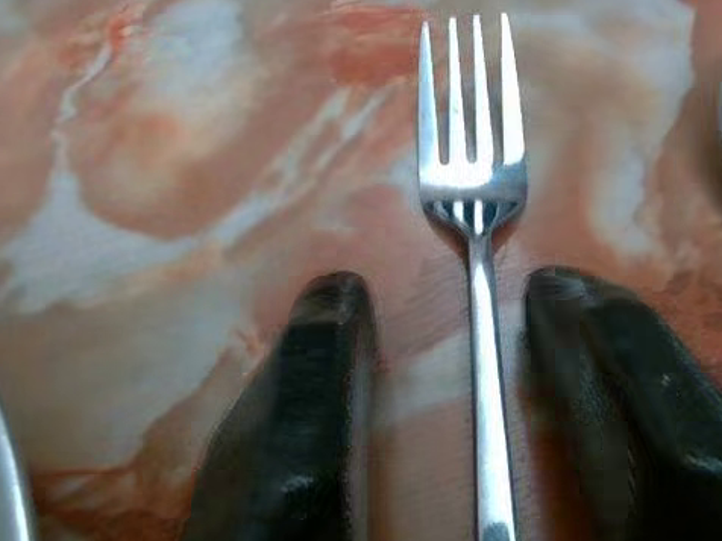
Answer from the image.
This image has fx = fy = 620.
depth to the spot at (389, 108) - 152 mm
fork position in the image - (474, 190)
range to the spot at (552, 526) - 91 mm
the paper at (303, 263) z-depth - no paper in view
